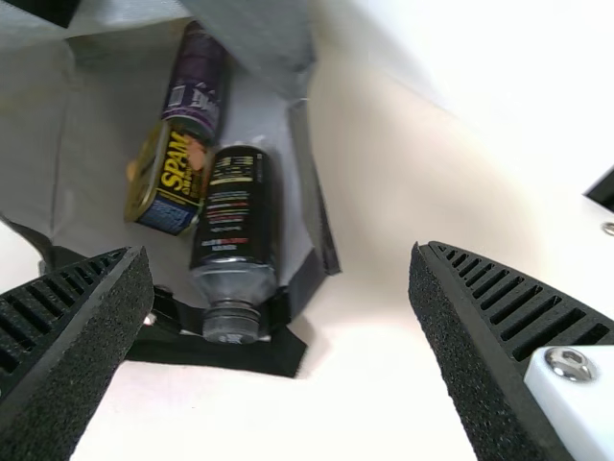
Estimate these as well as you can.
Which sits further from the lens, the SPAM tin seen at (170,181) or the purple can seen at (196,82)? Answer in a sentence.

Between the purple can seen at (196,82) and the SPAM tin seen at (170,181), the one lying at greater depth is the purple can.

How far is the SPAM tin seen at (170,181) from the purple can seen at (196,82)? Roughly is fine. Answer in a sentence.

In the real scene, the SPAM tin seen at (170,181) and the purple can seen at (196,82) are separated by 0.12 m, point to point.

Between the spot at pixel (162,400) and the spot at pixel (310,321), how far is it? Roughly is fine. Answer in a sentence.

Measured in 3D, the distance from the spot at pixel (310,321) to the spot at pixel (162,400) is 0.13 m.

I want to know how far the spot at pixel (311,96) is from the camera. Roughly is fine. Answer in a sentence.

The scene depth at the spot at pixel (311,96) is 0.44 m.

